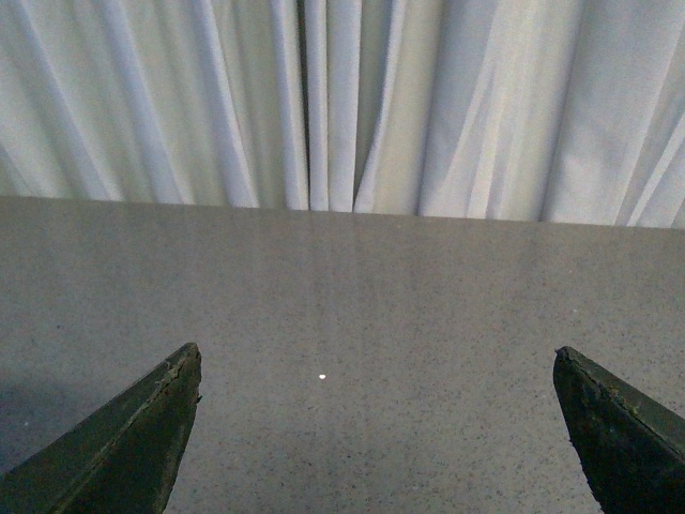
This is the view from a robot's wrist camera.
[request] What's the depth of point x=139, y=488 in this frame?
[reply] Depth: 7.4cm.
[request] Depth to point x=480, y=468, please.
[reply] 32.4cm, roughly.
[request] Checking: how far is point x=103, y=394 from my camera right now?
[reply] 39.1cm, roughly.
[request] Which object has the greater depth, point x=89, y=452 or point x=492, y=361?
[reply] Point x=492, y=361 is deeper.
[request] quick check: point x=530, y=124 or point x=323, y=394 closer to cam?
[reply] Point x=323, y=394 is in front.
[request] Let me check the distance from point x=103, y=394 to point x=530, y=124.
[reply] 61.7cm
